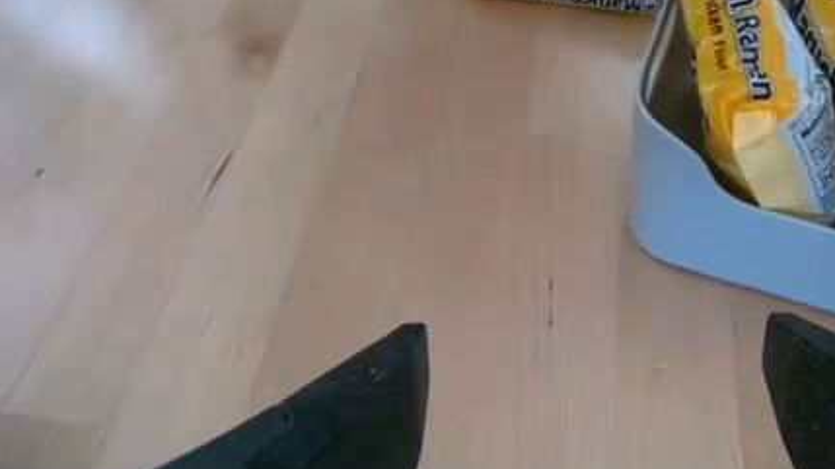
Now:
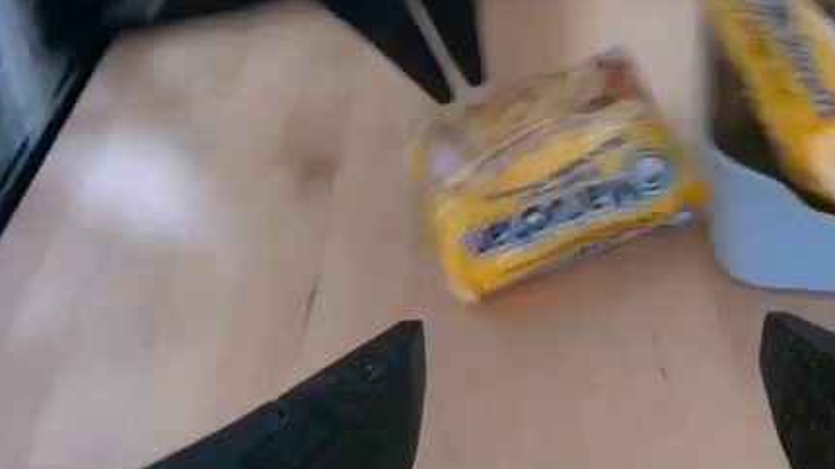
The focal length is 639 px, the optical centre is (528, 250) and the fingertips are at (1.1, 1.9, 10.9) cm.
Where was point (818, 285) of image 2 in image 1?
[714, 271]
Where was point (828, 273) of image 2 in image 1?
[726, 260]
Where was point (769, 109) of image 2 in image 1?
[706, 81]
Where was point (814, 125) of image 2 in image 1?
[743, 105]
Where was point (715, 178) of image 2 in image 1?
[641, 132]
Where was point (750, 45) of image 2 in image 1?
[706, 16]
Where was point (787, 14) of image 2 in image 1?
out of view
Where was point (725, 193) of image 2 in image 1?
[647, 152]
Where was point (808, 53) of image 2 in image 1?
[756, 35]
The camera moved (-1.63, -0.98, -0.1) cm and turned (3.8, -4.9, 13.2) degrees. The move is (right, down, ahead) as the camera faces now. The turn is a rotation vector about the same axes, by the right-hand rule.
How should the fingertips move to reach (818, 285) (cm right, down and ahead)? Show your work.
Match in image 1: (714, 271)
Lens distortion: small
With the camera's turn undone = (714, 271) rotated by (-3.8, 4.9, -13.2) degrees = (780, 264)
Shift in x = 780 - 818 = -38 px
Pixels from centre = 780 - 528 = 252 px
Depth = (focal length * move right - pixels from centre * move ahead) / shift = (639 * (-1.63) - 252 * (-0.1)) / (-38) = (-1041.57 - (-25.2)) / (-38) = -1016.37 / (-38) = 26.7 cm
Right of the camera = (x - centre x) * depth / focal length = (818 - 528) * 26.7 / 639 = 12.1 cm
Down from the camera = (y - centre y) * depth / focal length = (285 - 250) * 26.7 / 639 = 1.5 cm
Offset = (right, down, depth) - fingertips = (12.1, 1.5, 26.7) - (1.1, 1.9, 10.9) = (11.0, -0.4, 15.8) cm
Between the fingers? no
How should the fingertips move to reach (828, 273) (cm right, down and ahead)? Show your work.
Match in image 1: (726, 260)
Lens distortion: small
With the camera's turn undone = (726, 260) rotated by (-3.8, 4.9, -13.2) degrees = (789, 250)
Shift in x = 789 - 828 = -39 px
Pixels from centre = 789 - 528 = 261 px
Depth = (focal length * move right - pixels from centre * move ahead) / shift = (639 * (-1.63) - 261 * (-0.1)) / (-39) = (-1041.57 - (-26.1)) / (-39) = -1015.47 / (-39) = 26.0 cm
Right of the camera = (x - centre x) * depth / focal length = (828 - 528) * 26.0 / 639 = 12.2 cm
Down from the camera = (y - centre y) * depth / focal length = (273 - 250) * 26.0 / 639 = 0.9 cm
Offset = (right, down, depth) - fingertips = (12.2, 0.9, 26.0) - (1.1, 1.9, 10.9) = (11.1, -1.0, 15.1) cm
Between the fingers? no
